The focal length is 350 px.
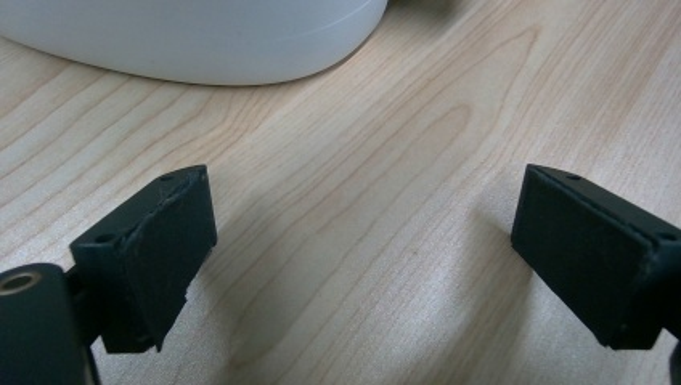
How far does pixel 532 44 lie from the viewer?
0.133 meters

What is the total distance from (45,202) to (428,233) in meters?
0.114

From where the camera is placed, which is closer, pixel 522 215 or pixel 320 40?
pixel 522 215

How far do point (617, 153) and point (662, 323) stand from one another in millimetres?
71

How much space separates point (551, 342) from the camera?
0.292ft

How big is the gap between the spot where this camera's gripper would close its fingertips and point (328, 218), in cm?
1.7

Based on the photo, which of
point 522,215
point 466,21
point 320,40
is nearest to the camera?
point 522,215

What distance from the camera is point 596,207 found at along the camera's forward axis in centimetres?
6.8

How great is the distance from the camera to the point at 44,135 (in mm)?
113

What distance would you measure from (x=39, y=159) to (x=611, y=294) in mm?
155

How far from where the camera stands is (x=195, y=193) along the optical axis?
0.263 ft

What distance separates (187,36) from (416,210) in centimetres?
8.5

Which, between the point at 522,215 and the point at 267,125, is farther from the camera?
the point at 267,125

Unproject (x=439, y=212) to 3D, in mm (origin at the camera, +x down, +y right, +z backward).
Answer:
(6, 29, -104)

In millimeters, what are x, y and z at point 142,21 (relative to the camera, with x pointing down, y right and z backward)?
(-49, -57, -99)

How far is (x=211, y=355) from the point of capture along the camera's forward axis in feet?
0.286

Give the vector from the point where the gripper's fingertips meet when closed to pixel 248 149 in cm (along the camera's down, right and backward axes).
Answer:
(-1.6, -4.0, 0.0)

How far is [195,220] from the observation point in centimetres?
8.0

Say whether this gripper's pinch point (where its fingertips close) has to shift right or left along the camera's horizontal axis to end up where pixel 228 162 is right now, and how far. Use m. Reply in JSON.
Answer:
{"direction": "left", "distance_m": 0.045}

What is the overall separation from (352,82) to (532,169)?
67mm

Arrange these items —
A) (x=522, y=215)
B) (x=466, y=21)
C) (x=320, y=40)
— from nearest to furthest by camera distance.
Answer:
(x=522, y=215), (x=320, y=40), (x=466, y=21)

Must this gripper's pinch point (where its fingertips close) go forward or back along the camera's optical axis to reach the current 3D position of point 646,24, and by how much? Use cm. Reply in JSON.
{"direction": "forward", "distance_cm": 2.6}

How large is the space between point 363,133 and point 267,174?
0.034 meters

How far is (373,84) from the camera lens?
0.123 meters

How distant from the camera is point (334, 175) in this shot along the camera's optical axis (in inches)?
4.27

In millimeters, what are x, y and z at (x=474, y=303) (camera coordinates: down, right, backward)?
(30, 36, -93)

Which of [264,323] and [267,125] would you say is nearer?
[264,323]
